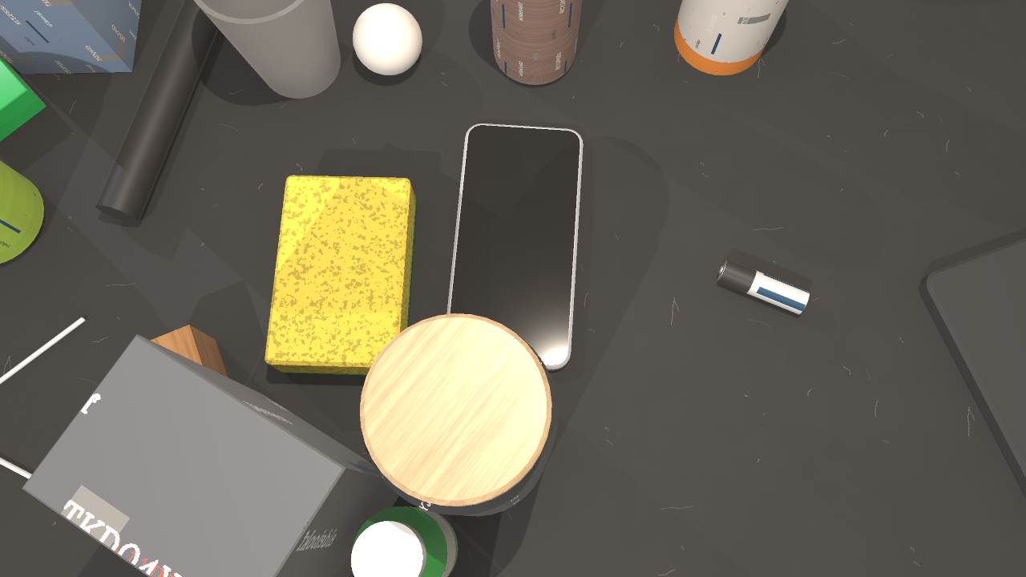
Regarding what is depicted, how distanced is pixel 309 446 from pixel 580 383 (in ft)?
0.651

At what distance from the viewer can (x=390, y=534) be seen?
336 mm

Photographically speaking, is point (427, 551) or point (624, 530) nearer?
point (427, 551)

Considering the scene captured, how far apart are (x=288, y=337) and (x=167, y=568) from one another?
166 mm

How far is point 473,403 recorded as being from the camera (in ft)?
0.996

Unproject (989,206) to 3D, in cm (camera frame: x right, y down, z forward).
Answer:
(28.9, -5.0, 48.4)

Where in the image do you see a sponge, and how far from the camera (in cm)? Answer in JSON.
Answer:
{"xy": [341, 273], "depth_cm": 44.2}

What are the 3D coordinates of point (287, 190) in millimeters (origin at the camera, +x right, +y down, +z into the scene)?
(-129, -56, 457)

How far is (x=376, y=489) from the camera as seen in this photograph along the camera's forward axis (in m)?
0.369

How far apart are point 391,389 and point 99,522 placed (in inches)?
4.47

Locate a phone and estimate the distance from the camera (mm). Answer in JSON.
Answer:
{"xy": [519, 233], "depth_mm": 474}

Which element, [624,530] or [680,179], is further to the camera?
[680,179]

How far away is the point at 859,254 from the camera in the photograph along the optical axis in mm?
477

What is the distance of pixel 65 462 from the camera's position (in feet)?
0.964

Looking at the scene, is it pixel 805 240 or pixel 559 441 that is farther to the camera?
pixel 805 240

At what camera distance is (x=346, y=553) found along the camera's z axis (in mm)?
386

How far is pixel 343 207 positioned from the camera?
0.453m

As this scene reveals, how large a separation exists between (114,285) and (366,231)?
161 millimetres

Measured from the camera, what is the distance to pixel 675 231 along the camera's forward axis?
48.2 cm
